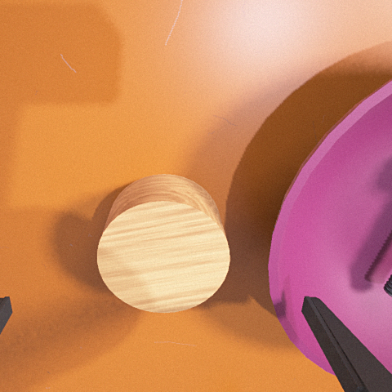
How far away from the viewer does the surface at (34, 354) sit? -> The distance between the lens and the surface at (34, 354) is 6.7 inches.
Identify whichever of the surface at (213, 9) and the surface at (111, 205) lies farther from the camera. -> Between the surface at (213, 9) and the surface at (111, 205), the object deeper in the scene is the surface at (111, 205).
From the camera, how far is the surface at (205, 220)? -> The surface at (205, 220) is at a depth of 4.6 inches.
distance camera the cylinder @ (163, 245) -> The cylinder @ (163, 245) is at a depth of 4.7 inches.
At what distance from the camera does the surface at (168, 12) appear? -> Looking through the camera, the surface at (168, 12) is about 4.5 inches away.
